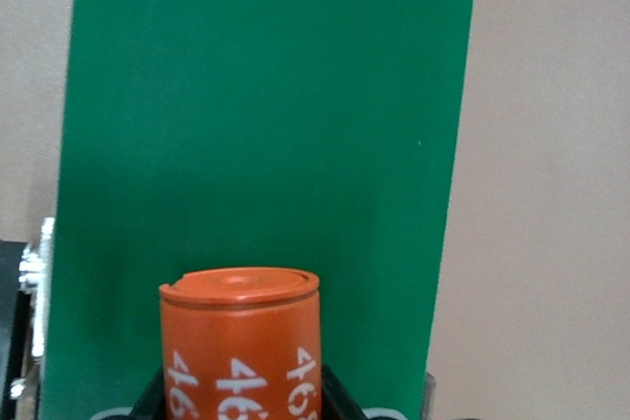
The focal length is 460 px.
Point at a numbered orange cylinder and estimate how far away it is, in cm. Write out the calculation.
Location: (241, 342)
Opposite edges: (165, 381), (319, 377)
Size in the image = √((319 - 165)² + (381 - 377)²) = 154 px
Physical size ≈ 4.0 cm
Distance = focal length · physical size / size in the image = 460 · 4.0 / 154 = 11.9 cm
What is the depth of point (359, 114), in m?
0.177
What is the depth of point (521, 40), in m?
0.284
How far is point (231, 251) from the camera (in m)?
0.168
